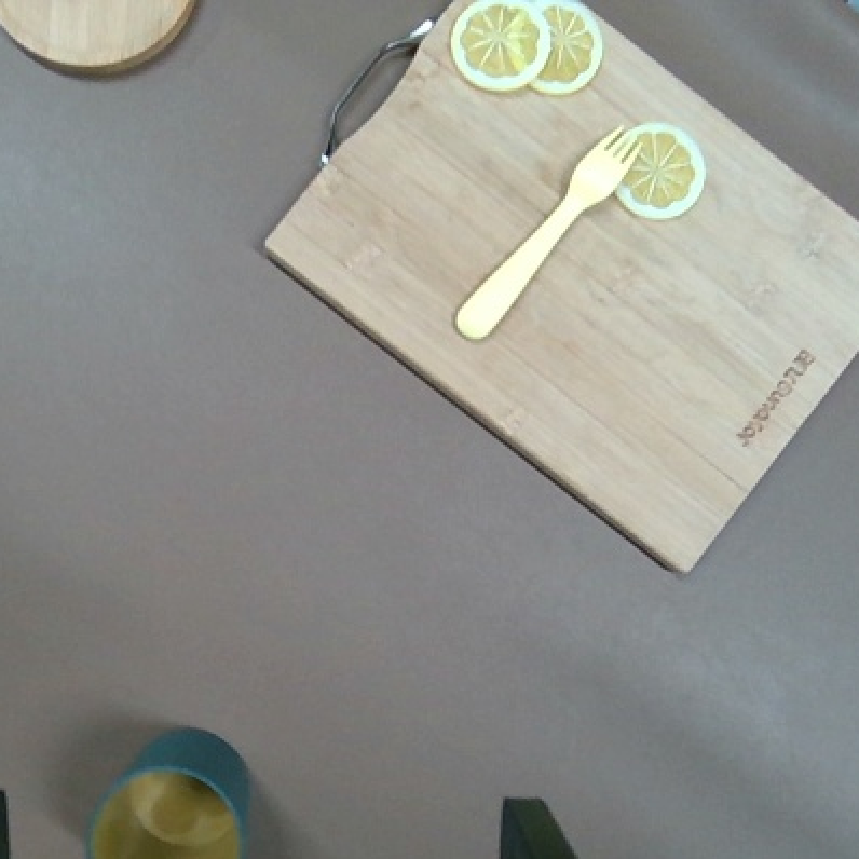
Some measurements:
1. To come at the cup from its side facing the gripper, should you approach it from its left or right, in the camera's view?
right
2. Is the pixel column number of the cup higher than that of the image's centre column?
no
